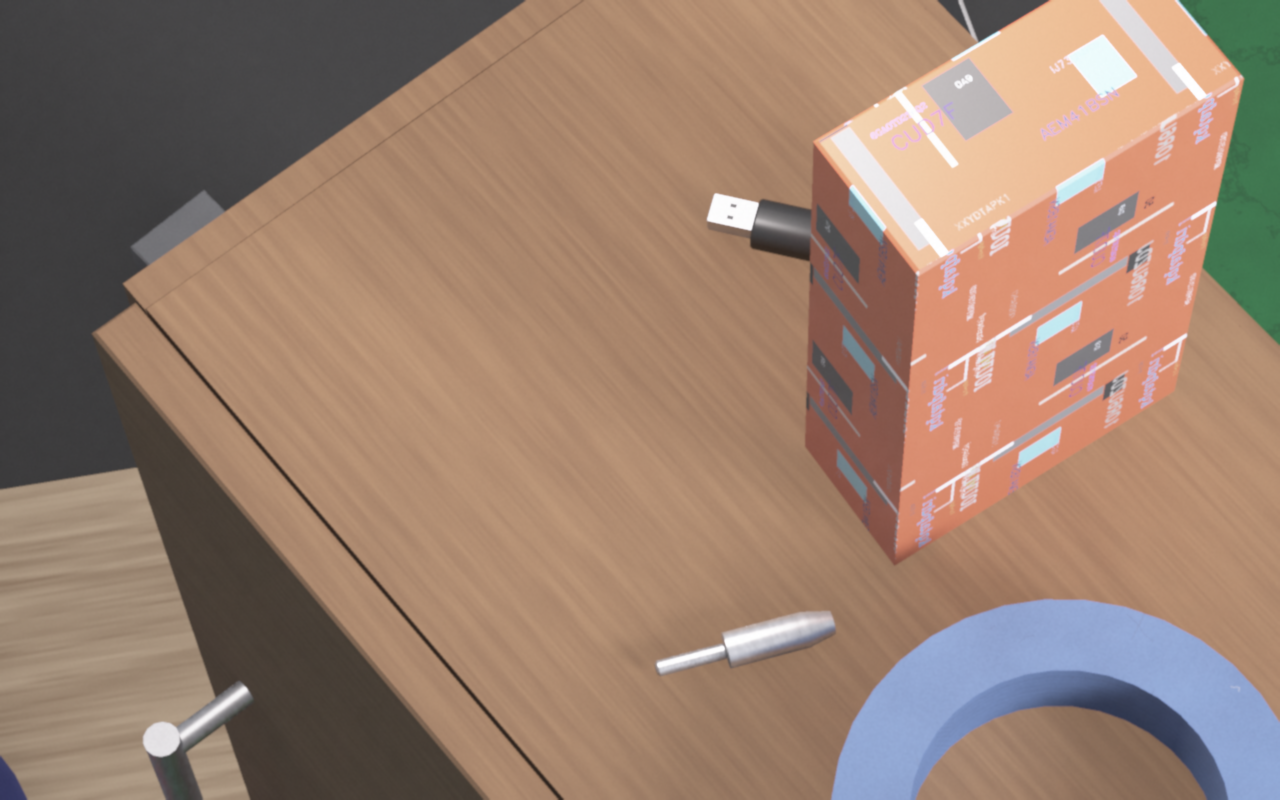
Need depth of the box at (1009, 258) from the camera. Round it. Tell me briefly. -> About 87 cm from the camera.
Is the separation between the plug at (764, 225) and the camera under 200 cm? -> Yes
Camera-to-pixel (162, 240) range? Round it. Tell me briefly. -> Around 162 cm.
Pixel (89, 308) vs pixel (553, 24): is the first one nearer the camera? -> No
Compare pixel (301, 131) with pixel (1246, 717): which one is closer to the camera? Answer in a sentence. -> It looks like pixel (1246, 717) is nearer.
